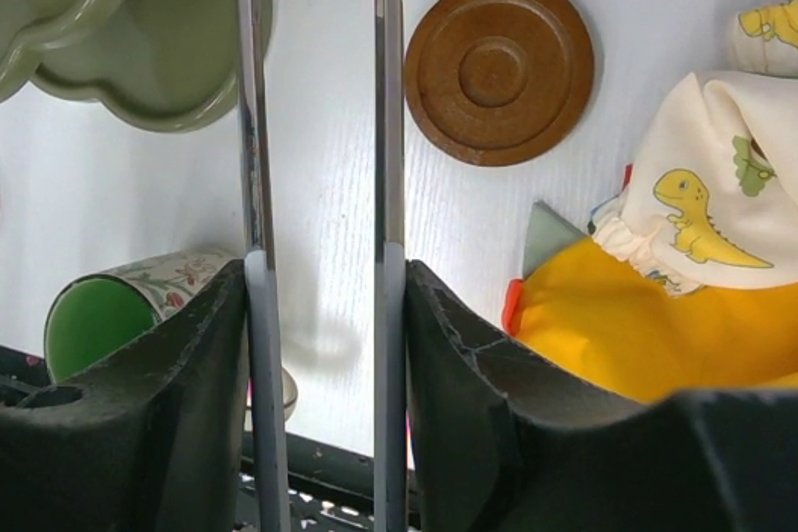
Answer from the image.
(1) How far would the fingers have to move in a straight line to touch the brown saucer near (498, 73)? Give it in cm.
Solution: 26.7
